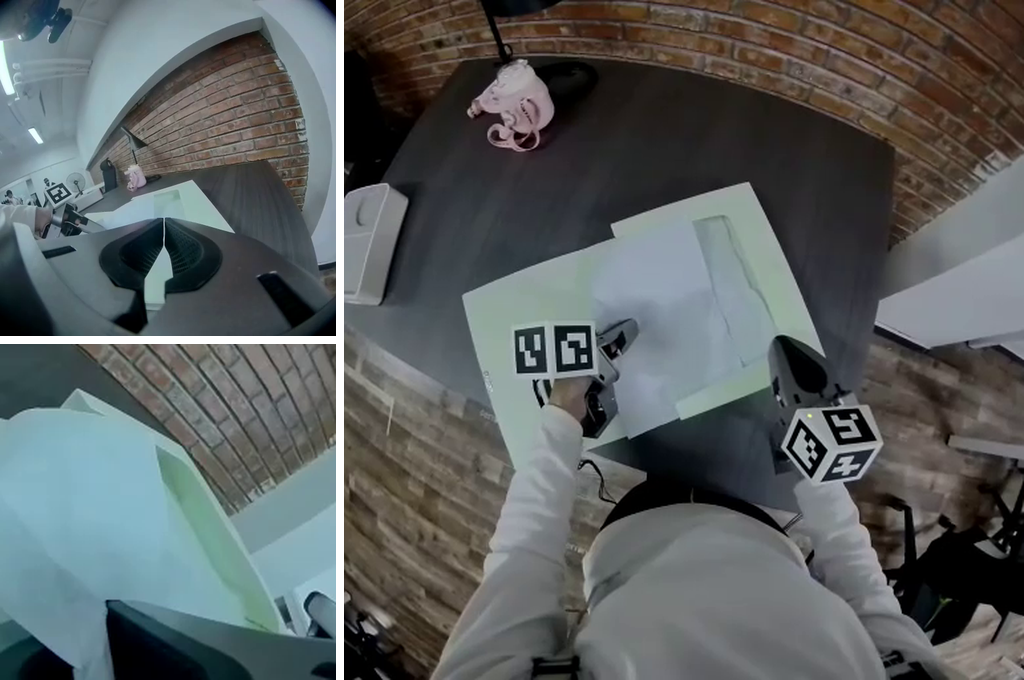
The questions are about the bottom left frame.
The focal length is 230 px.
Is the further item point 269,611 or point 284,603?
point 284,603

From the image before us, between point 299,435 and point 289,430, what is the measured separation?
5.1 centimetres

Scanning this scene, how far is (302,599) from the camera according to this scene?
58.93 inches

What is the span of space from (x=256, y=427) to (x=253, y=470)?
0.163 meters

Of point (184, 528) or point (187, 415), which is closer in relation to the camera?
point (184, 528)

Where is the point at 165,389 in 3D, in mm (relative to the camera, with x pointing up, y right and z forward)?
(329, 7, 592)

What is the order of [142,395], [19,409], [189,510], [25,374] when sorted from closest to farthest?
[19,409], [25,374], [189,510], [142,395]

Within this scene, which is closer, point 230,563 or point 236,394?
point 230,563

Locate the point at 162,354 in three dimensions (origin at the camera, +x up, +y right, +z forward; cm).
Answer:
(39.9, 0.6, 52.8)

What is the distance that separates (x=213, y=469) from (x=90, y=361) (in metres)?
0.512

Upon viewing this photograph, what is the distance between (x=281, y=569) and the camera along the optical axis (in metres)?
0.909

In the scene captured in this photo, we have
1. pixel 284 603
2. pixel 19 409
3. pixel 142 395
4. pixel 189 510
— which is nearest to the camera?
pixel 19 409

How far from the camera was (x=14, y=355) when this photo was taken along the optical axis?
210 mm

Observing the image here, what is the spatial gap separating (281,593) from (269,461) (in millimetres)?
603

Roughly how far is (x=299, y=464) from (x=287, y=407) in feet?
0.786

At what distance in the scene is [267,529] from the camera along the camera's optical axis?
83.4 cm

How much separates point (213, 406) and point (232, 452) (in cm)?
17.5

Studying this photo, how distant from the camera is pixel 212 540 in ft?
1.087

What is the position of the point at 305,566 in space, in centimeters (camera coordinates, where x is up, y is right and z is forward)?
(-21.8, 55.8, 92.6)

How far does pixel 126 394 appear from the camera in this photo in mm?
552

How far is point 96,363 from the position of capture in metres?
0.501

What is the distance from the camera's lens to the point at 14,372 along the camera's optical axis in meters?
0.193

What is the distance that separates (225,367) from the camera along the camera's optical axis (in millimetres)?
579
